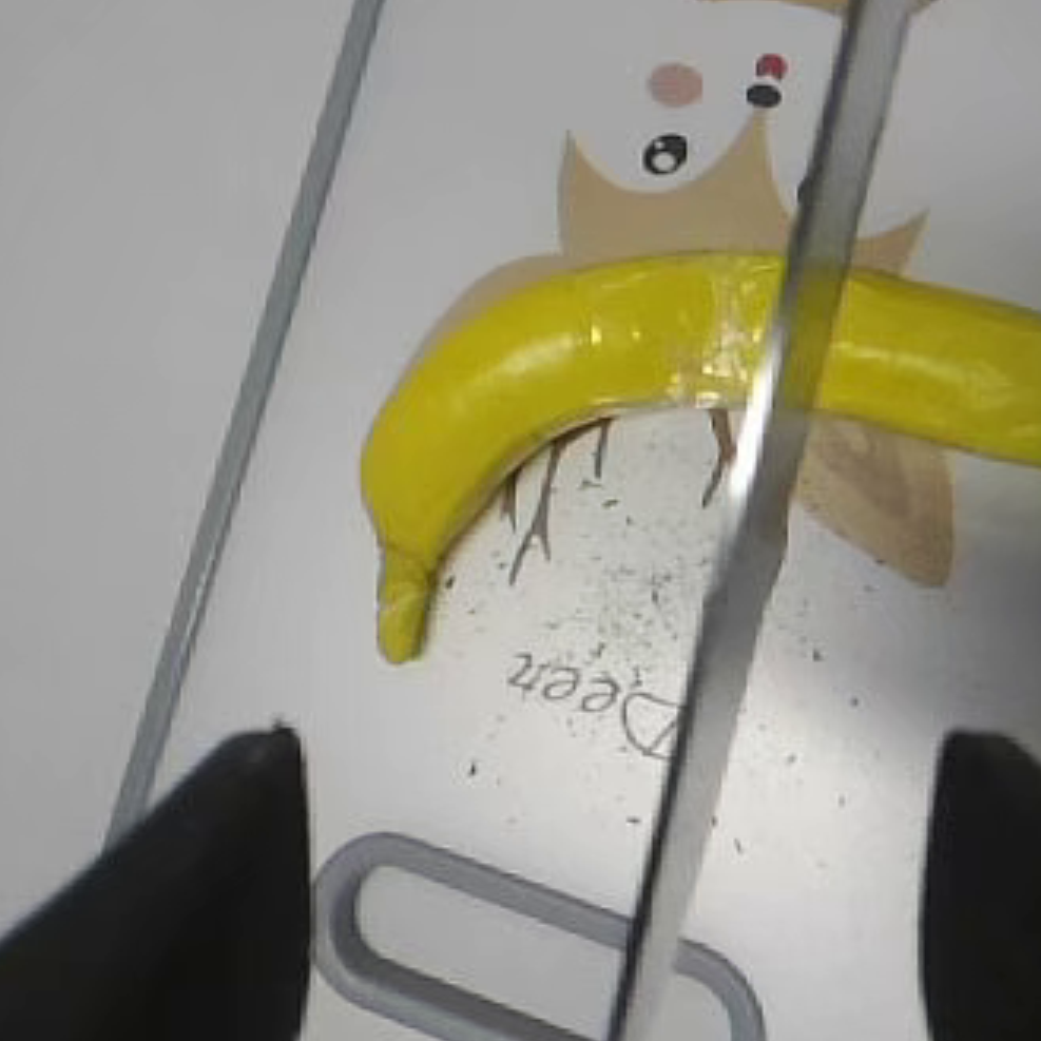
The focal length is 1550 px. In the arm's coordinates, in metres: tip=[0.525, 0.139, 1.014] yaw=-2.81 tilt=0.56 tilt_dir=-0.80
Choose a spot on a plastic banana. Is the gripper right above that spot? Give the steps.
Plastic banana: at (944, 365)
Going straight down, the gripper lands at: (870, 731)
Error right in the image: about 0.019 m
Error up in the image: about 0.076 m
Image right, in the arm's axes = (cos(yaw), sin(yaw)) = (cos(-2.81), sin(-2.81)) = (-0.946, -0.326)
Image up, in the arm's axes = (-sin(yaw), cos(yaw)) = (0.326, -0.946)
Move = error right * image right + error up * image up = 0.019 * (-0.946, -0.326) + 0.076 * (0.326, -0.946) = (0.007, -0.078) m
Goal = tip + move = (0.525, 0.139) + (0.007, -0.078) = (0.532, 0.061) m
Length of the move = sqrt(0.007^2 + (-0.078)^2) = 0.078 m
Lined up (within 0.02 m)? 0.078 >= 0.02, so no
